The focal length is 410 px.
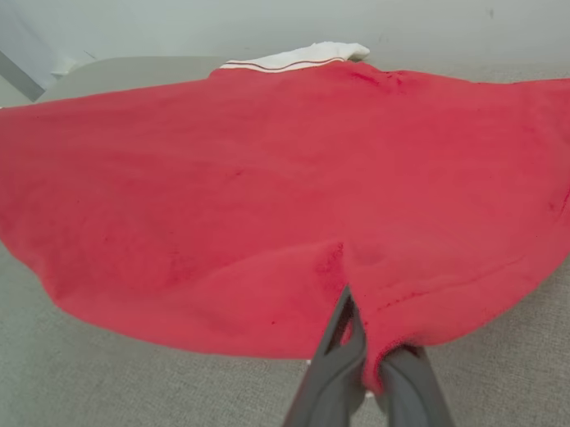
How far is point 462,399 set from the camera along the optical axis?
7.47 inches

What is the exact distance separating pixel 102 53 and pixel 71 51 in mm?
127

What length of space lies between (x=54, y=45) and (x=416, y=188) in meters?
1.267

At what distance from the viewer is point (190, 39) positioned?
2.982 ft

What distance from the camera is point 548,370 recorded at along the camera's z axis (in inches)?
7.04

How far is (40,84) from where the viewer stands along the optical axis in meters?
1.251

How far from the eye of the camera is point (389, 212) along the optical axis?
0.236 metres

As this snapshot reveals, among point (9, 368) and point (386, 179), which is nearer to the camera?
point (386, 179)

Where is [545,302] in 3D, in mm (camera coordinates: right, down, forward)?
(143, 49, 197)

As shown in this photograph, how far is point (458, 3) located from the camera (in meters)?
0.529

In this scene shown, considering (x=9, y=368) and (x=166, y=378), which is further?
(x=9, y=368)

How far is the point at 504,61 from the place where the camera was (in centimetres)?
56.1

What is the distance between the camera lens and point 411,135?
27.6cm

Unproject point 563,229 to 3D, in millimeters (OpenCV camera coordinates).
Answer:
(159, 8, 204)

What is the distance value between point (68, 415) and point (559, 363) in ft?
1.030

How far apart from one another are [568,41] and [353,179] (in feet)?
1.487

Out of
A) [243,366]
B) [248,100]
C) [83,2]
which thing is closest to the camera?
[243,366]

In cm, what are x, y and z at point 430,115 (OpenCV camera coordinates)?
(10.5, -7.2, 28.3)

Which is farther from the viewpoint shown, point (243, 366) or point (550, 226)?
point (243, 366)

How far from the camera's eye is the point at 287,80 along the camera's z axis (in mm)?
358

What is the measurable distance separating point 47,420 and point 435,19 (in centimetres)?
63.0

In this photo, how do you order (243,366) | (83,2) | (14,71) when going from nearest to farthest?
(243,366), (83,2), (14,71)

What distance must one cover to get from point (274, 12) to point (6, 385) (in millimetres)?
636
